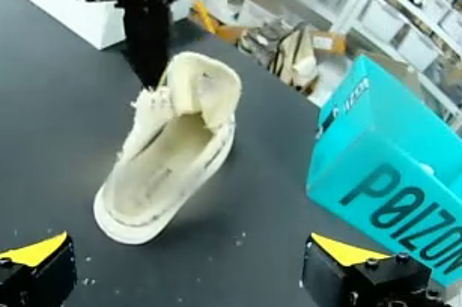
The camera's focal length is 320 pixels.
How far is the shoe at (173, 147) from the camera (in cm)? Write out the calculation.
Actual span ~ 21.8 cm
Edges: (132, 244), (211, 59)
Span in the image = sqrt((211 - 132)**2 + (244 - 59)**2) = 201 px
Depth = focal length * actual span / span in the image = 320 * 21.8 / 201 = 34.7 cm
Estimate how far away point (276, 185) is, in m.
0.45
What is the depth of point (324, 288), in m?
0.09
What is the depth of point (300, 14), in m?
2.17
